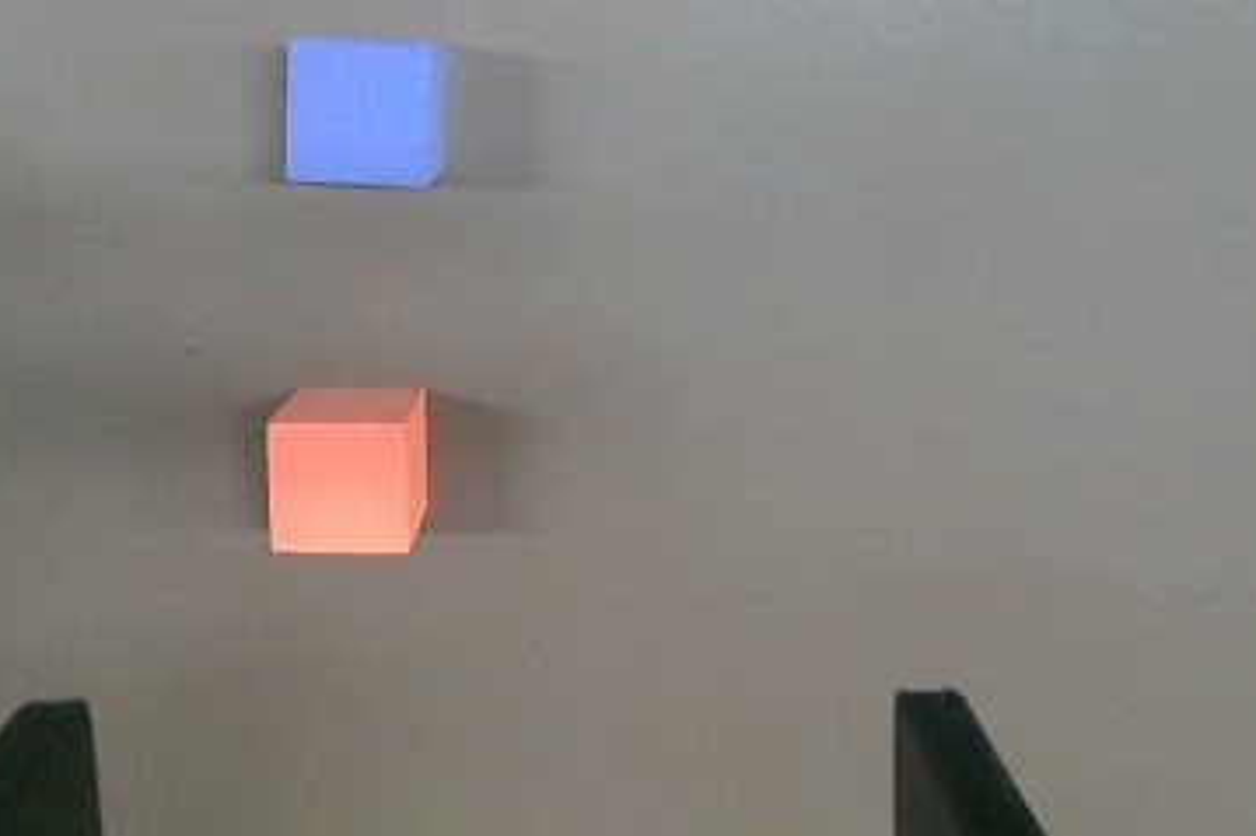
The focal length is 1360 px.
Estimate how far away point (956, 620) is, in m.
0.655
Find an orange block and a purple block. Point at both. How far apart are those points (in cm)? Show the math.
Orange block: at (351, 470), depth ≈ 59.2 cm
Purple block: at (358, 113), depth ≈ 56.6 cm
Difference across the image ≈ 15.4 cm
Depth difference = 59.2 − 56.6 = 2.6 cm
Total distance = √(difference across the image² + depth difference²) = √(15.4² + 2.6²) = 15.6 cm
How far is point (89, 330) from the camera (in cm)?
64.8
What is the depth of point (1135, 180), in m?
0.618
